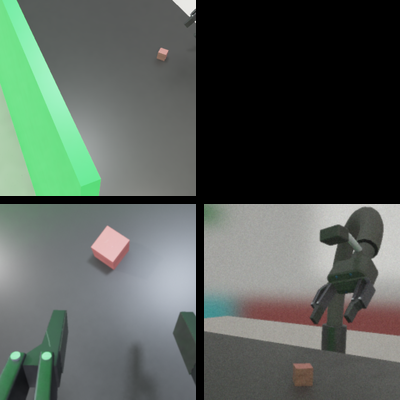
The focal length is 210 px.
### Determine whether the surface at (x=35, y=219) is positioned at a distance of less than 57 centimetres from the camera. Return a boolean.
True

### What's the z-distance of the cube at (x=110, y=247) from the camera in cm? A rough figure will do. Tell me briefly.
Somewhere near 22 centimetres.

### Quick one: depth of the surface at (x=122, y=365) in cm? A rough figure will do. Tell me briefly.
23 centimetres, roughly.

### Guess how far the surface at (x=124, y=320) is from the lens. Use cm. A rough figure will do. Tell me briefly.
Roughly 24 centimetres.

